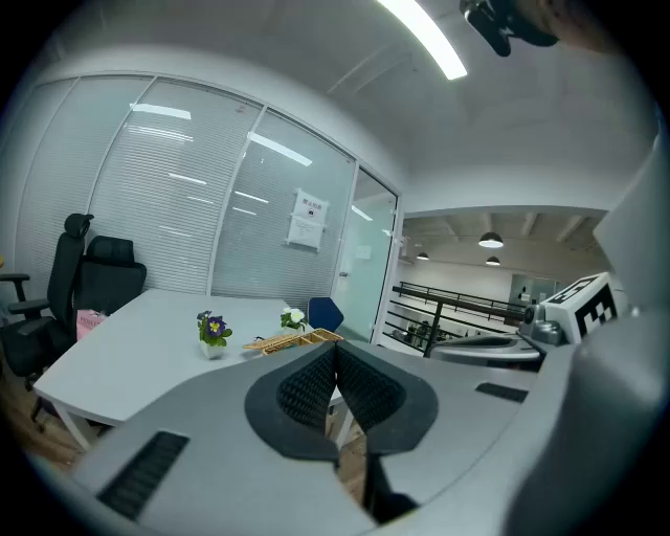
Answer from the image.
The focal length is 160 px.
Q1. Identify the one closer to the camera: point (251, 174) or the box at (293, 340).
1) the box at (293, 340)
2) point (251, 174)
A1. 1

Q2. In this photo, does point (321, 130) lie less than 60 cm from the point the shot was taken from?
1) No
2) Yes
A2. 1

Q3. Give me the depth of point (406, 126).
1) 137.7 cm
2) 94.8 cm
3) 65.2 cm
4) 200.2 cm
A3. 4

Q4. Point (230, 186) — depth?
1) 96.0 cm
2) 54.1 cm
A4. 1

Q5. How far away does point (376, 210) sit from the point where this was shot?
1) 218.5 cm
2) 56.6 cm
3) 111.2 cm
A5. 1

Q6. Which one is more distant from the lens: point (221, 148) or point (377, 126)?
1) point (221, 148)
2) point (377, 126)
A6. 2

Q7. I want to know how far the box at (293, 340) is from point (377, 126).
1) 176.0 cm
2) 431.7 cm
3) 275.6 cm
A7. 3

